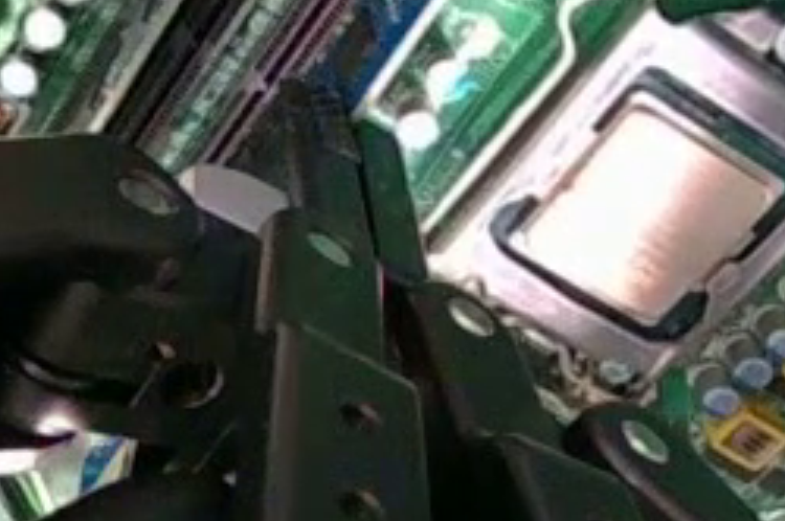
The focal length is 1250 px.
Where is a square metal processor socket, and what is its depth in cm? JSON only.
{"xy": [657, 208], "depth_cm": 19.5}
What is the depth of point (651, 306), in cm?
20.5
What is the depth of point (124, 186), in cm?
11.9
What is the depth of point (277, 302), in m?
0.110
